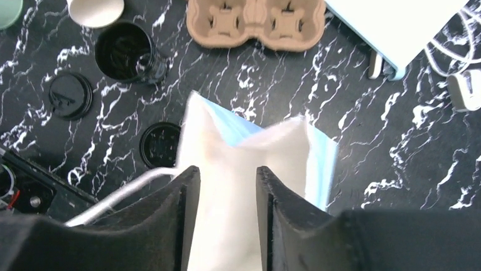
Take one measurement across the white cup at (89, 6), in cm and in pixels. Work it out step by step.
Real size ≈ 8.7 cm
Edges: (68, 6), (124, 6)
Apparent size = 124 − 68 = 56 px
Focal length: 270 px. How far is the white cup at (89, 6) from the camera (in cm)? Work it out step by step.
Distance = focal length × real size ÷ apparent size = 270 × 8.7 ÷ 56 = 41.9 cm
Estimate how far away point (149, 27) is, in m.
0.49
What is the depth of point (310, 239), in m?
0.06
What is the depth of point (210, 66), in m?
0.48
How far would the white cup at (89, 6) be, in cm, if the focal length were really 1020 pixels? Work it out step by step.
Distance = focal length × real size ÷ apparent size = 1020 × 8.7 ÷ 56 = 158.5 cm
